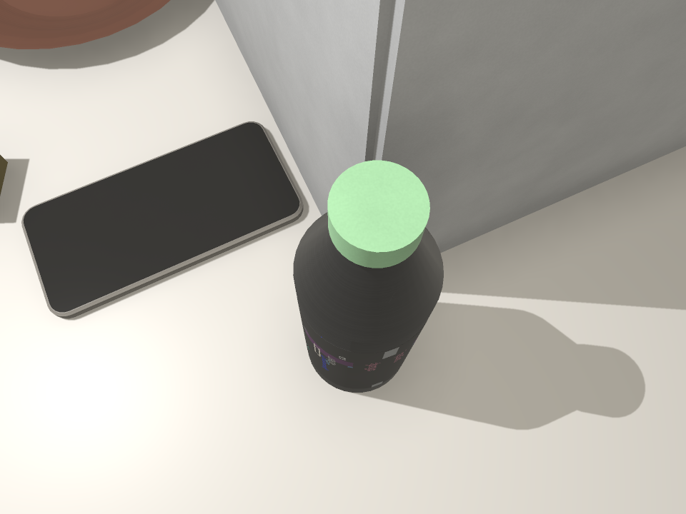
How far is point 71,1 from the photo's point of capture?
42.0 cm

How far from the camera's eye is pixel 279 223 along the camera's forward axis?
354mm

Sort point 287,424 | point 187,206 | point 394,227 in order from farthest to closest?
1. point 187,206
2. point 287,424
3. point 394,227

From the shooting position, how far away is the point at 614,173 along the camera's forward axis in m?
0.37

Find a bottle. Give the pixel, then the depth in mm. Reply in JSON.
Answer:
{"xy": [368, 278], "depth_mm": 185}

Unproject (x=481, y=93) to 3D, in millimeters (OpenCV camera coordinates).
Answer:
(48, -57, 199)

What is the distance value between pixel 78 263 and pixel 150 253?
4.2cm

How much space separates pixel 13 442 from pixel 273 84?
0.806 ft

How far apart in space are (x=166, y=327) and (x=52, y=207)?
10.6cm

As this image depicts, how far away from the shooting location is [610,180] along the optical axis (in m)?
0.38

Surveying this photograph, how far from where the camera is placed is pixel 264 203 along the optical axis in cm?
35.7

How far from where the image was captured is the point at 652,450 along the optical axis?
315 mm

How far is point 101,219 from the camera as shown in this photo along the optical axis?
0.35 meters

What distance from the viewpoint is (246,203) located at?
1.171 ft

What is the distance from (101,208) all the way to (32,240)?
43 mm

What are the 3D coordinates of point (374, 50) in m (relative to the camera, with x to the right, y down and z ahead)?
(0.009, -0.059, 0.164)

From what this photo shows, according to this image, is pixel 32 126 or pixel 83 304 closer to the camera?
pixel 83 304

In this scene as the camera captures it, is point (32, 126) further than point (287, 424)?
Yes
